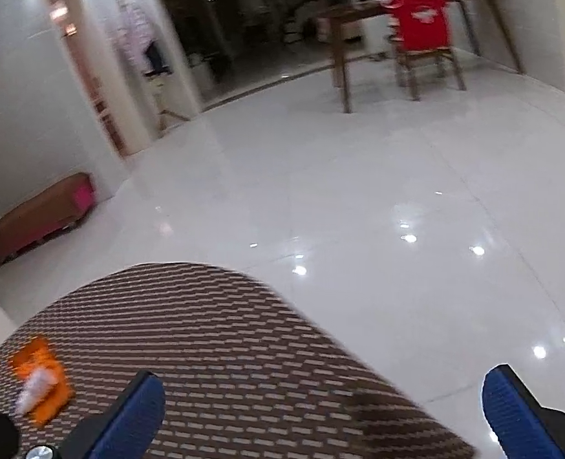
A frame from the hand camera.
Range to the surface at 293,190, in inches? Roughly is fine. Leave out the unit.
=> 82
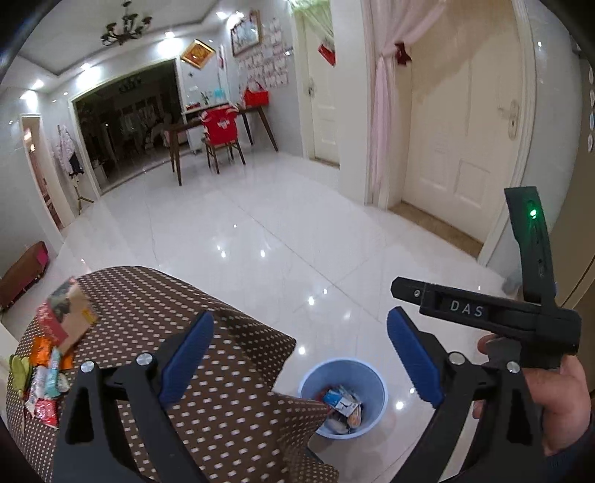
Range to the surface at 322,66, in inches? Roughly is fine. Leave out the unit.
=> 72
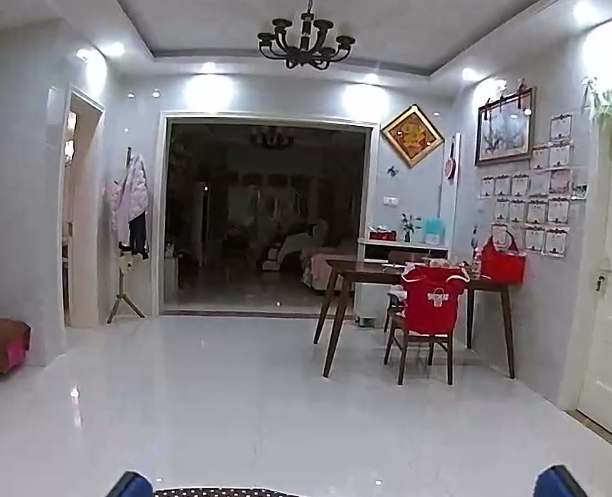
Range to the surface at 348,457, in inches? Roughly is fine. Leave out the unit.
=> 77
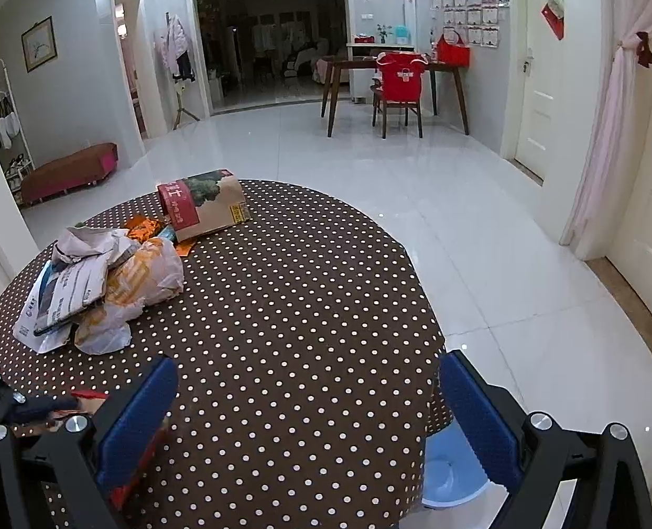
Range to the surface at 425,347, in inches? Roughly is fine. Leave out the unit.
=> 9
